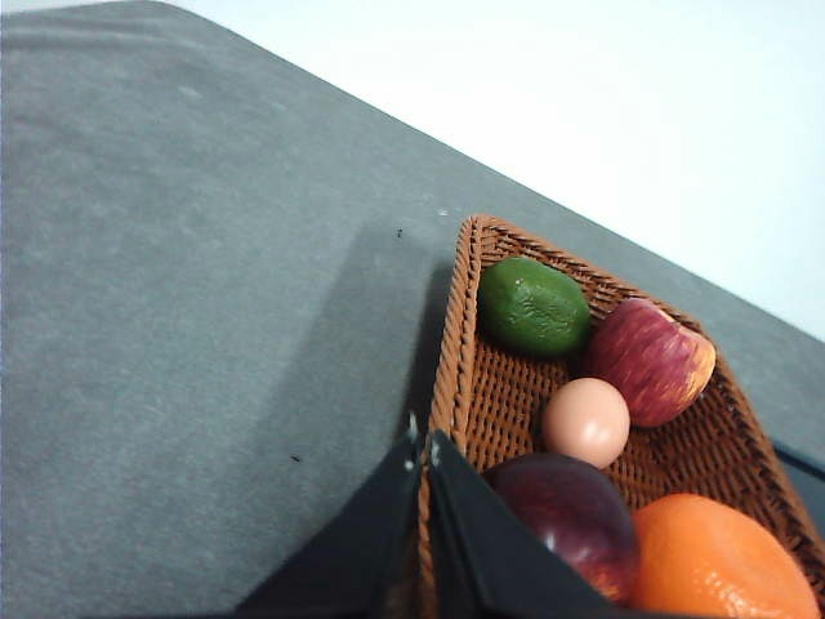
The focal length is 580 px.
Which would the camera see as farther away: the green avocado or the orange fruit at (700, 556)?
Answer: That's the green avocado.
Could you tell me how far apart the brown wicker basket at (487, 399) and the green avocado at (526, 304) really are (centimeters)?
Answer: Straight line: 6.2 cm.
